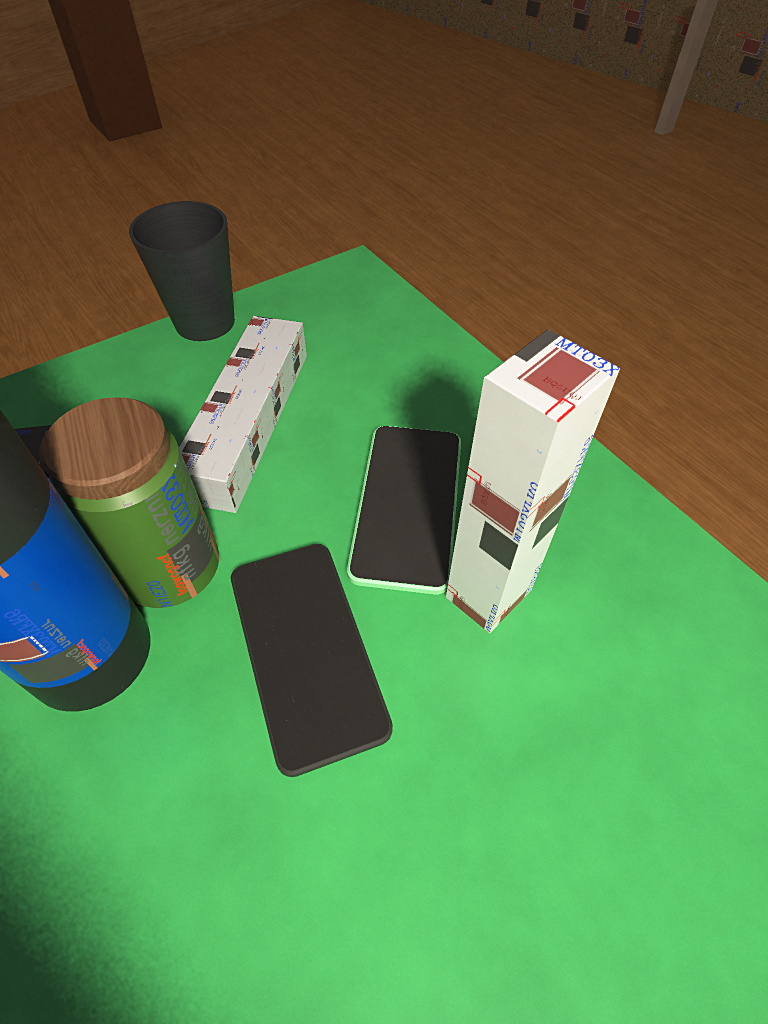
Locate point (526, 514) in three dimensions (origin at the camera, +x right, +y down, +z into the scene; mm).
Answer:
(68, 1, 296)

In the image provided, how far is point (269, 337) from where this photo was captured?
0.521m

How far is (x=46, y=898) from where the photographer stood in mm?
315

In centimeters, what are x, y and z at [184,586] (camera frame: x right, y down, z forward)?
(-12.8, 4.8, 39.7)

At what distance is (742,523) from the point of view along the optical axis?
157.8 centimetres

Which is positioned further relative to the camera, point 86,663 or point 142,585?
point 142,585

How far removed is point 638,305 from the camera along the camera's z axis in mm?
2120

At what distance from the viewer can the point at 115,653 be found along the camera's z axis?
354 mm

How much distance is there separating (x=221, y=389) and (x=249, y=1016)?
39.0 cm

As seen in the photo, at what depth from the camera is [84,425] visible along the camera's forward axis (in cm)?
32.9

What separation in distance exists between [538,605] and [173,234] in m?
0.449

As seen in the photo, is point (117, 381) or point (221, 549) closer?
point (221, 549)

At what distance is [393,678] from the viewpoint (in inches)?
15.13

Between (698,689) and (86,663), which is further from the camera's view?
(698,689)

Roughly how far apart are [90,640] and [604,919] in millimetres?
301

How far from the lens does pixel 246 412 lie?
46.8 cm

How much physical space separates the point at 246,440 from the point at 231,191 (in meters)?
2.539
